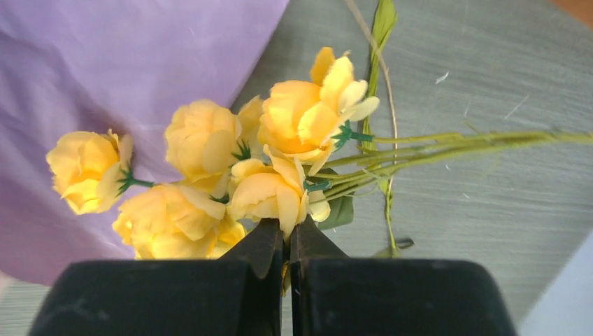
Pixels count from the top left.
how far is the hand from the purple paper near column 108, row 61 at the finger tips
Round it. Answer in a sentence. The Euclidean distance from the gripper fingertips to the purple paper is 6 in.
